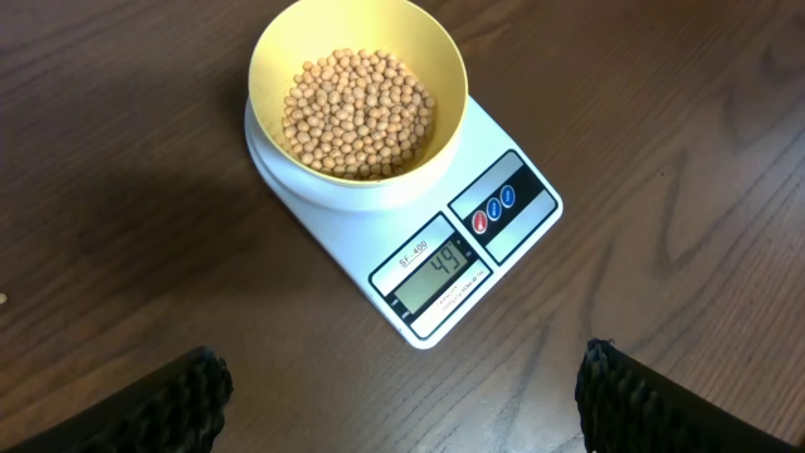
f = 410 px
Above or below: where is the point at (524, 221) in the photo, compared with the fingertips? above
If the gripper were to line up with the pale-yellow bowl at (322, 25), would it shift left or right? left
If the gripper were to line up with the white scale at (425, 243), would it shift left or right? right
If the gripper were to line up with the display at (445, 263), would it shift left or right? right
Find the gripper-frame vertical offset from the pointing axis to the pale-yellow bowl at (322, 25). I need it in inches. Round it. up: 3 inches
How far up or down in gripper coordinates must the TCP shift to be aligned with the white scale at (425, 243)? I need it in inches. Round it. down: 2 inches
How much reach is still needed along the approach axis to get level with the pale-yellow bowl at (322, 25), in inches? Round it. 8 inches
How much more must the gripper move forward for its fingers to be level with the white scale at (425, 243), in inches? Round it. 7 inches
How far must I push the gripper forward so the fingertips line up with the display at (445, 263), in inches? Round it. 6 inches
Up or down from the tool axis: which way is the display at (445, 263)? down
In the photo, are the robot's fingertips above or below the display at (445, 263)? below
